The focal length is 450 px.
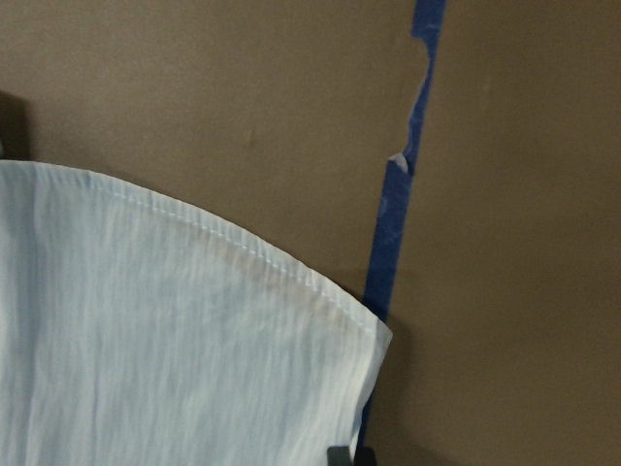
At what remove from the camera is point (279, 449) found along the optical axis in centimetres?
17.4

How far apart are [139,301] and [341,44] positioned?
0.129 meters

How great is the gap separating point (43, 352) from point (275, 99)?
5.85 inches

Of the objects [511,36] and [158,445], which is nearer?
[511,36]

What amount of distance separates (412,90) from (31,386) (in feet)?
0.664

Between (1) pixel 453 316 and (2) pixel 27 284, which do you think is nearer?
(1) pixel 453 316

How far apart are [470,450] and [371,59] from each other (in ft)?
0.477

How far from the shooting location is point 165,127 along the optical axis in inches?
7.14

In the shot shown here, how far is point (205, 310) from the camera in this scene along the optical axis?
0.178 meters

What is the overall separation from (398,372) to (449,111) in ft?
0.314

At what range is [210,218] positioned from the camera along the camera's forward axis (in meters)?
0.178

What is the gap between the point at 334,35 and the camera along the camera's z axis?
0.163 meters

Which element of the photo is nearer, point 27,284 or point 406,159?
point 406,159

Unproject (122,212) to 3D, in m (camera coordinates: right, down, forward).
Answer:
(-0.078, -0.008, 0.186)

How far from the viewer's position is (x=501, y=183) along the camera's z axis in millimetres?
153

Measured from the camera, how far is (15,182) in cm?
19.1

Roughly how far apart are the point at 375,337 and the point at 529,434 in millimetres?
63

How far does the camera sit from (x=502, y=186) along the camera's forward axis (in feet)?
0.502

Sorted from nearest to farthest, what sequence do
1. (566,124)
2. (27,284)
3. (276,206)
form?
1. (566,124)
2. (276,206)
3. (27,284)

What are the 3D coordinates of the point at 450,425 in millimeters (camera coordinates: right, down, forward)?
(51, 71, 163)

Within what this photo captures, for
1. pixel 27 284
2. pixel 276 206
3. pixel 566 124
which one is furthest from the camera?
pixel 27 284

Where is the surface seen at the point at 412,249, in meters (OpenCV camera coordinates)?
(0.036, 0.007, 0.162)

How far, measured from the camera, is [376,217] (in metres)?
0.164
